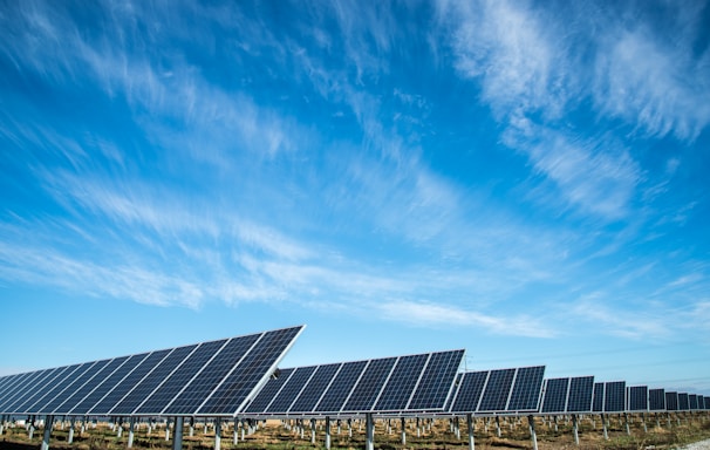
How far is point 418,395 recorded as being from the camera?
23.4 meters

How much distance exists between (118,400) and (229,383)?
26.9 ft

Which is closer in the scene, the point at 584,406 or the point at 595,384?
the point at 584,406

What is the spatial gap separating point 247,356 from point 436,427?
60707mm

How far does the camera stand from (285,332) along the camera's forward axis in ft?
65.0

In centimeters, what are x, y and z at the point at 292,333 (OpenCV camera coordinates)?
(-289, 499, 1914)

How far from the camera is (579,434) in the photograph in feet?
165

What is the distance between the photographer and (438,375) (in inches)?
983

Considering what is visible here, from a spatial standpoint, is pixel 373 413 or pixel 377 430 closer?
pixel 373 413

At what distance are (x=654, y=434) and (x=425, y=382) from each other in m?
39.4

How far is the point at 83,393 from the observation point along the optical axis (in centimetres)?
2566

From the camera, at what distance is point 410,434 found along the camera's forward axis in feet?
179

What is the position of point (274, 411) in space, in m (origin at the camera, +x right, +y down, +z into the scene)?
(-5.84, 13.59, 30.22)

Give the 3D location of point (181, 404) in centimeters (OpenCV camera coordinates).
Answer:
(-746, 771, 1781)

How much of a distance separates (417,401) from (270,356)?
30.9 feet

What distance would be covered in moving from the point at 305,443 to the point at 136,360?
712 inches

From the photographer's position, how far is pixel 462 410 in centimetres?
3105

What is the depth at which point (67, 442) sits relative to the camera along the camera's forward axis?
112ft

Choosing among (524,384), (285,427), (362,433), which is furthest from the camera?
(285,427)

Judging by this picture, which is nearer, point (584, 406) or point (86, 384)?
point (86, 384)

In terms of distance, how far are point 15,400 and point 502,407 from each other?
36.7m

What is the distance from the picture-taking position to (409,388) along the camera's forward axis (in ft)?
80.1

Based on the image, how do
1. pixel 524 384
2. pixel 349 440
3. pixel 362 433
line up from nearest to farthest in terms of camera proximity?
pixel 524 384 → pixel 349 440 → pixel 362 433
